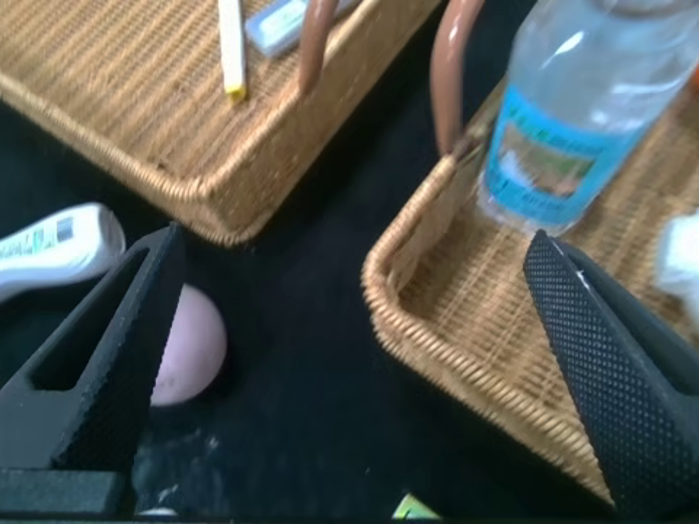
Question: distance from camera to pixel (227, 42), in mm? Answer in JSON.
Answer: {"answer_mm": 348}

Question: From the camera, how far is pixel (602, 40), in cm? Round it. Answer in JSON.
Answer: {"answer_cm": 16}

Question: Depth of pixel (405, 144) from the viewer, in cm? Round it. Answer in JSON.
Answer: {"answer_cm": 32}

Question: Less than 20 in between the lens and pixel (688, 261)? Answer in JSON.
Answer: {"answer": true}

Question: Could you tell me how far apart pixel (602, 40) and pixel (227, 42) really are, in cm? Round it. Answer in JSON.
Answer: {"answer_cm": 27}

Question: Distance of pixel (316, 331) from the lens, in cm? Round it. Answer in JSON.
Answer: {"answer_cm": 28}

